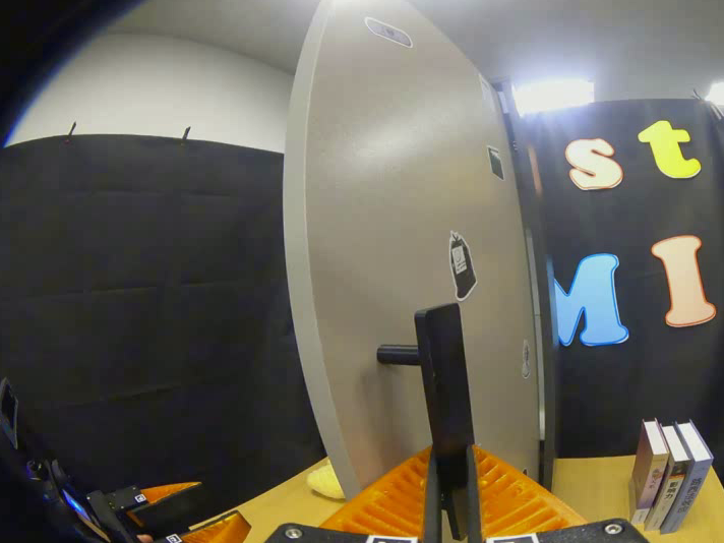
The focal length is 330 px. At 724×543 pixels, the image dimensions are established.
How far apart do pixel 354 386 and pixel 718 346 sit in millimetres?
1053

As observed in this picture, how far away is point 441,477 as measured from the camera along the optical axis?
0.369 feet

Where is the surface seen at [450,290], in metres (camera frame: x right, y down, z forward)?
(0.058, 0.014, 0.207)

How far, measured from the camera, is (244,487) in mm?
955

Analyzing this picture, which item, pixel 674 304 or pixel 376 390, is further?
pixel 674 304

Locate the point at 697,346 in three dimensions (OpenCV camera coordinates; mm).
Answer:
(922, 220, 520)

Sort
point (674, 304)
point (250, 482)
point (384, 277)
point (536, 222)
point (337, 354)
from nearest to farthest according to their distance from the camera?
point (337, 354)
point (384, 277)
point (536, 222)
point (674, 304)
point (250, 482)

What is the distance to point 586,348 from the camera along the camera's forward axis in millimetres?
754

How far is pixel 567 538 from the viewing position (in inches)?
1.67

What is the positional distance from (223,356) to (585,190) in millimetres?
1415

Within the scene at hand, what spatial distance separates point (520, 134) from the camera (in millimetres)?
401

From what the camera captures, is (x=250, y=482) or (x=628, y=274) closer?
(x=628, y=274)

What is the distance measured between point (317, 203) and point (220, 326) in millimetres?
1148

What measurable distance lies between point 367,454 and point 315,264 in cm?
9.4

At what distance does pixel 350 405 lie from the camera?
124mm

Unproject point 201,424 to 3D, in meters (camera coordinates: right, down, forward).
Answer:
(-0.639, 0.593, 0.981)

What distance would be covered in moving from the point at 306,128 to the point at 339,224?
0.05 metres

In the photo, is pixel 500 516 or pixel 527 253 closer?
pixel 500 516

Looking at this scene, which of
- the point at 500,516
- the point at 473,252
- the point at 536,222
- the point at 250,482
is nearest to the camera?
the point at 500,516

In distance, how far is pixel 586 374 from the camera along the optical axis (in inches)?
29.10

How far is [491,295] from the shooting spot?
0.27m

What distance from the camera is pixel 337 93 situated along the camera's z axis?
0.475ft

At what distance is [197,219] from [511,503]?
133.0cm
